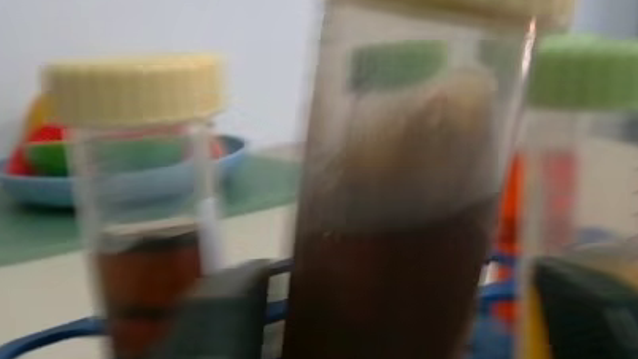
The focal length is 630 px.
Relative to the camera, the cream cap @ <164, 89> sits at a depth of 120 millimeters.
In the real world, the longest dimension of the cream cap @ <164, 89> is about 35 millimeters.
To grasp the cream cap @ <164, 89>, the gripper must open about 13 millimeters.
